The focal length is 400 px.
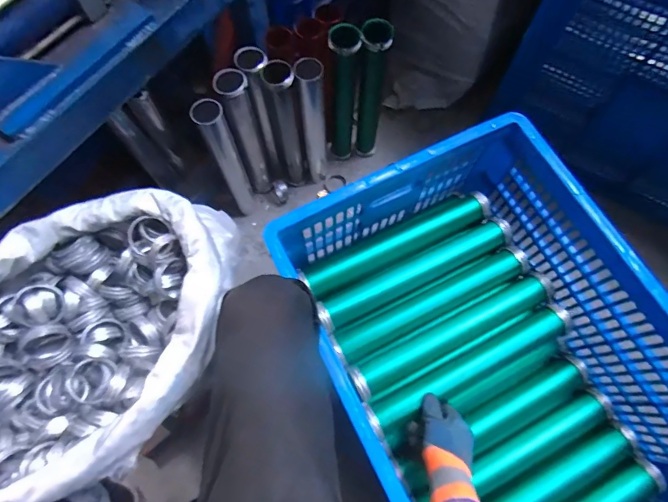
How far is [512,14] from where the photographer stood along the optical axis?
808 millimetres

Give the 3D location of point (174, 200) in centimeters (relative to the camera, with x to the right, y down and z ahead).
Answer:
(-21.7, -6.9, 54.2)

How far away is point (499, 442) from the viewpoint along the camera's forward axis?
0.631 metres

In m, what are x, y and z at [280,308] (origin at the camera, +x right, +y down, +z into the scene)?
(-0.057, 0.063, 0.432)

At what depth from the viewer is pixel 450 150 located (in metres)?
0.619

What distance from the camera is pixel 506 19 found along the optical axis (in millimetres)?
828

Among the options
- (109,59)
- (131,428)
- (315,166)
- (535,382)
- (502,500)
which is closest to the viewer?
(131,428)

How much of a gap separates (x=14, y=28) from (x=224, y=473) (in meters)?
0.545

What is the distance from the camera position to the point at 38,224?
518mm

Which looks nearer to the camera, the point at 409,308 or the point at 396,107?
the point at 409,308

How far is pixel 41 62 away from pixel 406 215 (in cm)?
59.4

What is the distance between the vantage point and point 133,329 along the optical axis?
0.567 metres

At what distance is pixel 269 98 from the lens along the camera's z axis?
0.760 m

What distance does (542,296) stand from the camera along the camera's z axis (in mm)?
669

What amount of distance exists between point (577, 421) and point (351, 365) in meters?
0.379

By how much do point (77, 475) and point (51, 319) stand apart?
8.50 inches

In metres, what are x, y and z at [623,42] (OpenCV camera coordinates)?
(0.528, -0.380, 0.727)

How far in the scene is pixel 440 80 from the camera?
1.066m

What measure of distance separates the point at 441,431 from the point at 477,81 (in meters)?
0.815

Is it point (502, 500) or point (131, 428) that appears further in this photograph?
point (502, 500)

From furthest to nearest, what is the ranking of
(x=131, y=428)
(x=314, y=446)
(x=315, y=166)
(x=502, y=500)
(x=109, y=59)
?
(x=315, y=166) > (x=502, y=500) > (x=109, y=59) > (x=131, y=428) > (x=314, y=446)

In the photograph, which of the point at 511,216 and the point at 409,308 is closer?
the point at 409,308

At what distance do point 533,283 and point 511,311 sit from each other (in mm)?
65
